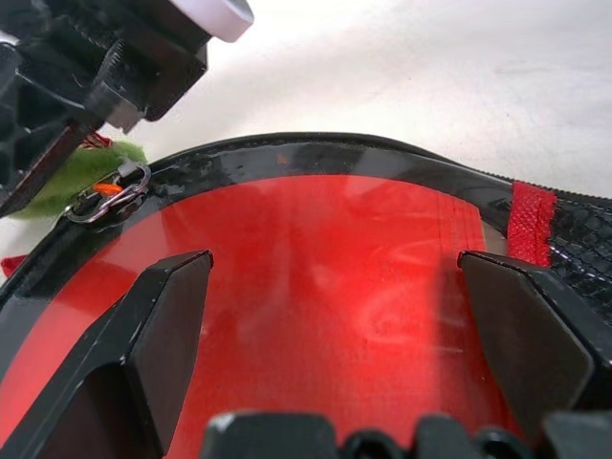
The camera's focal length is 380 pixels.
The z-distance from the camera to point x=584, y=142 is 0.167 metres.
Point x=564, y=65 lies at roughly 0.207 metres from the camera.
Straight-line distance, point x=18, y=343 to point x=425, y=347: 0.123 metres.
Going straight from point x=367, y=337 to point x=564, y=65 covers 0.205 metres.
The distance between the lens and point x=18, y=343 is 0.117 metres.
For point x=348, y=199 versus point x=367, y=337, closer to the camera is point x=367, y=337.
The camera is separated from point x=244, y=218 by 0.133 metres.
